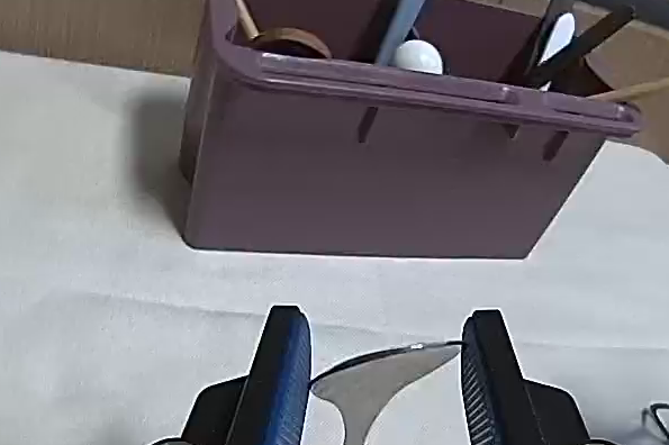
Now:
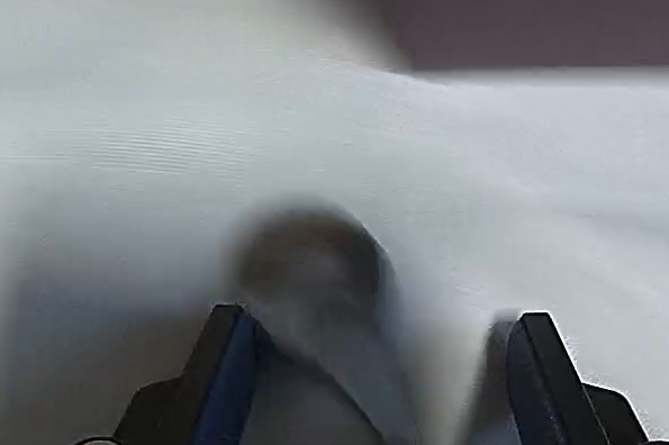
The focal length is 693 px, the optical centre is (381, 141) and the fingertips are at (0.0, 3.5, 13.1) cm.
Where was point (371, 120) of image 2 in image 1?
[173, 273]
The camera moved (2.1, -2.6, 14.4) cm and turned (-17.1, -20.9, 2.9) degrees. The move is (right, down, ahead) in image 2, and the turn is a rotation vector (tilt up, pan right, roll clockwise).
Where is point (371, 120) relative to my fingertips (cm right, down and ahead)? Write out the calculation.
Match in image 1: (173, 273)
Lens distortion: too large to triangulate
Depth ≈ 15.5 cm
Right of the camera = (x - centre x) * depth / focal length = (371 - 381) * 15.5 / 693 = -0.2 cm
Down from the camera = (y - centre y) * depth / focal length = (120 - 141) * 15.5 / 693 = -0.5 cm
From the fingertips = (right, down, depth) - fingertips = (-0.2, -0.5, 15.5) - (0.0, 3.5, 13.1) = (-0.2, -4.0, 2.4) cm
If I closed now, would that point be between the fingertips? no
